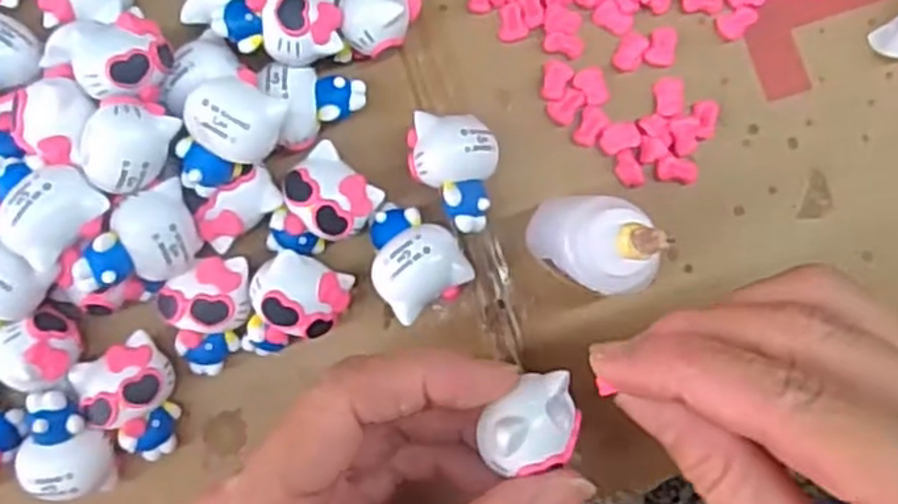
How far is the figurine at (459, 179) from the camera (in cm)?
24.9
